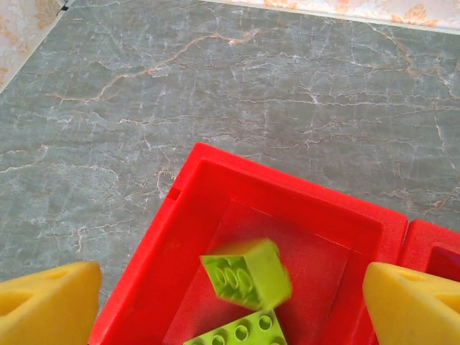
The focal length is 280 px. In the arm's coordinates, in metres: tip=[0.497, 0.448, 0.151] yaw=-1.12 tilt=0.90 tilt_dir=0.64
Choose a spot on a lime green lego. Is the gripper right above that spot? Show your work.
Lime green lego: at (248, 273)
Spot straight below the gripper: (265, 285)
Offset right in the picture ≈ -0.010 m
Offset up in the picture ≈ 0.007 m
Picture right, in the arm's axes = (cos(yaw), sin(yaw)) = (cos(-1.12), sin(-1.12)) = (0.436, -0.900)
Picture up, in the arm's axes = (-sin(yaw), cos(yaw)) = (0.900, 0.436)
Move = offset right × picture right + offset up × picture up = -0.010 × (0.436, -0.900) + 0.007 × (0.900, 0.436) = (0.002, 0.012) m
New position = tip + move = (0.497, 0.448) + (0.002, 0.012) = (0.499, 0.460) m
Length of the move = √(0.002² + 0.012²) = 0.012 m
Lined up (within 0.02 m)? 0.012 < 0.02, so yes
